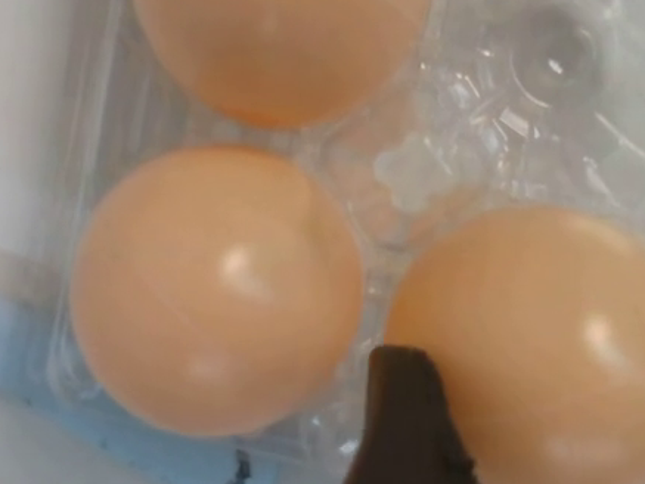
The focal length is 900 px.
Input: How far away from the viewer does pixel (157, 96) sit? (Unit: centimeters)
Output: 18.2 centimeters
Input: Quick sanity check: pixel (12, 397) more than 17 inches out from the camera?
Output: no
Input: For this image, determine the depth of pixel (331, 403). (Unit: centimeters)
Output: 18.4 centimeters
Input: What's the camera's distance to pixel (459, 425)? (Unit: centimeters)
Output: 12.8 centimeters
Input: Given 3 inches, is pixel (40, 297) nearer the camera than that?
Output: no
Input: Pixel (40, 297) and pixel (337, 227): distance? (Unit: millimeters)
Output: 80 millimeters
